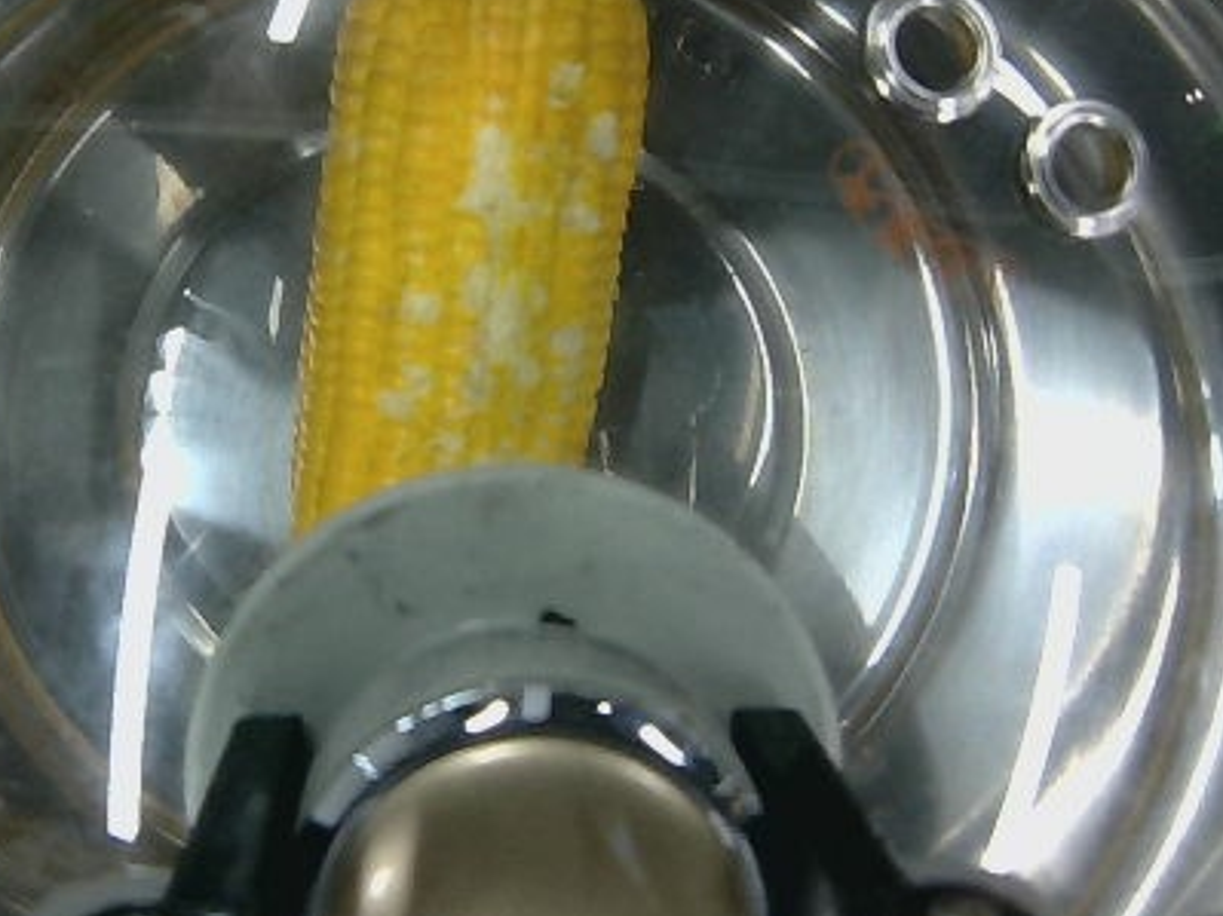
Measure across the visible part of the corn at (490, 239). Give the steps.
Real size ≈ 4.9 cm
Edges: (320, 220), (618, 255)
Apparent size = √((618 - 320)² + (255 - 220)²) = 300 px
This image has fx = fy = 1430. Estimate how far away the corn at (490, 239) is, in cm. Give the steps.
Distance = focal length × real size / apparent size = 1430 × 4.9 / 300 = 23.4 cm
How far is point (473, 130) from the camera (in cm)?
21.7
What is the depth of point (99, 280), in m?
0.27
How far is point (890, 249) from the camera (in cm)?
25.6
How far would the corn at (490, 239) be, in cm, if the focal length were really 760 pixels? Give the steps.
Distance = focal length × real size / apparent size = 760 × 4.9 / 300 = 12.4 cm
